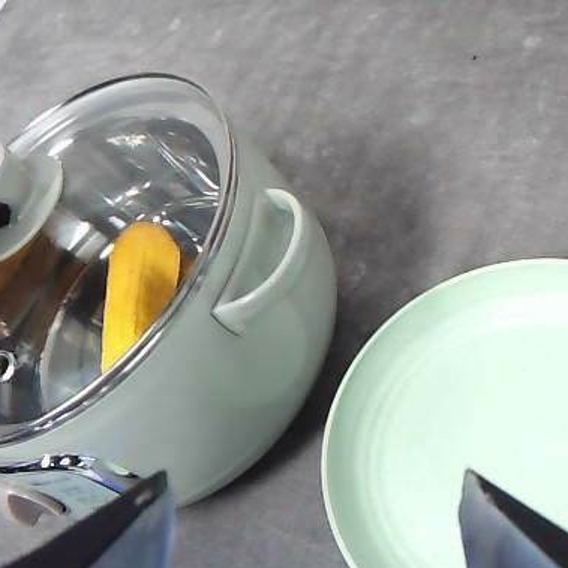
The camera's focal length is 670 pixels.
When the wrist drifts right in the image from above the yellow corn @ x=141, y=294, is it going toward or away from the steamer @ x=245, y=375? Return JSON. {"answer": "toward"}
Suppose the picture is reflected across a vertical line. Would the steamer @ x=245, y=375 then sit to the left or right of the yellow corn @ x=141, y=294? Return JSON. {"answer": "left"}
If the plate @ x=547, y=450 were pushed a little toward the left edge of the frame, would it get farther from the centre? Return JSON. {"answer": "no"}
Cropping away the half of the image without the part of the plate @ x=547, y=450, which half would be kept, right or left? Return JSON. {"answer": "right"}
